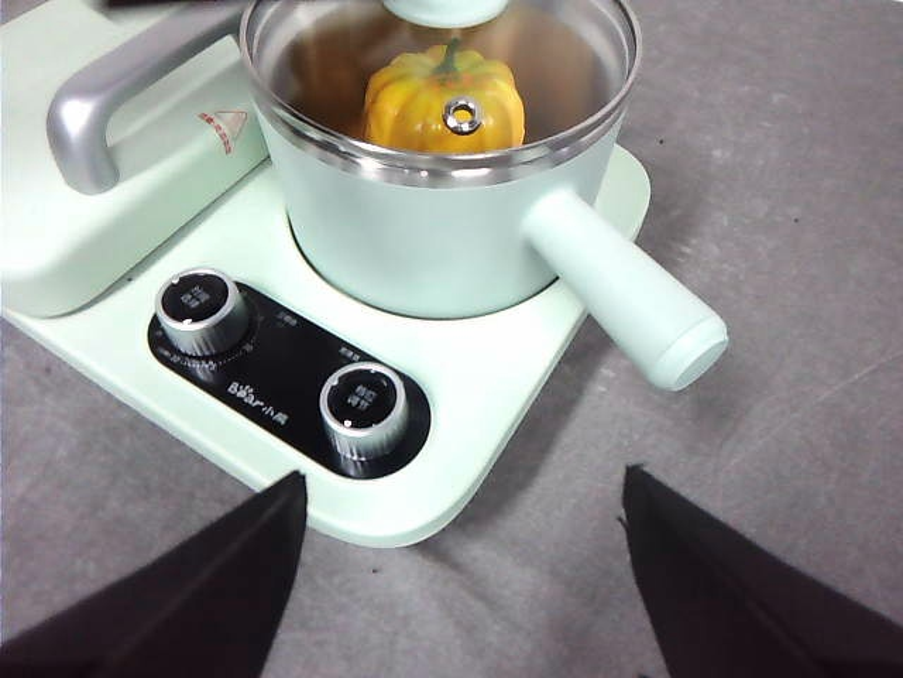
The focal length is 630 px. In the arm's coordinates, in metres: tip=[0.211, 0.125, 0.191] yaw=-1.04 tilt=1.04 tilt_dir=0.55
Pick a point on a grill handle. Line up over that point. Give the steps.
Grill handle: pixel (106, 115)
Going straight down, the gripper lands at: (471, 675)
Error right in the picture ≈ -0.150 m
Error up in the picture ≈ 0.182 m
Picture right, in the arm's axes = (cos(yaw), sin(yaw)) = (cos(-1.04), sin(-1.04)) = (0.506, -0.862)
Picture up, in the arm's axes = (-sin(yaw), cos(yaw)) = (0.862, 0.506)
Move = error right × picture right + error up × picture up = -0.150 × (0.506, -0.862) + 0.182 × (0.862, 0.506) = (0.081, 0.221) m
Target = tip + move = (0.211, 0.125) + (0.081, 0.221) = (0.292, 0.346) m
Length of the move = √(0.081² + 0.221²) = 0.235 m
Lined up to begin with (within 0.02 m)? 0.235 ≥ 0.02, so no
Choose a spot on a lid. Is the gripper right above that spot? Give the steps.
Lid: pixel (466, 64)
Going straight down, the gripper lands at: (471, 675)
Error right in the picture ≈ -0.001 m
Error up in the picture ≈ 0.243 m
Picture right, in the arm's axes = (cos(yaw), sin(yaw)) = (cos(-1.04), sin(-1.04)) = (0.506, -0.862)
Picture up, in the arm's axes = (-sin(yaw), cos(yaw)) = (0.862, 0.506)
Move = error right × picture right + error up × picture up = -0.001 × (0.506, -0.862) + 0.243 × (0.862, 0.506) = (0.209, 0.124) m
Target = tip + move = (0.211, 0.125) + (0.209, 0.124) = (0.420, 0.249) m
Length of the move = √(0.209² + 0.124²) = 0.243 m
Lined up (within 0.02 m)? 0.243 ≥ 0.02, so no
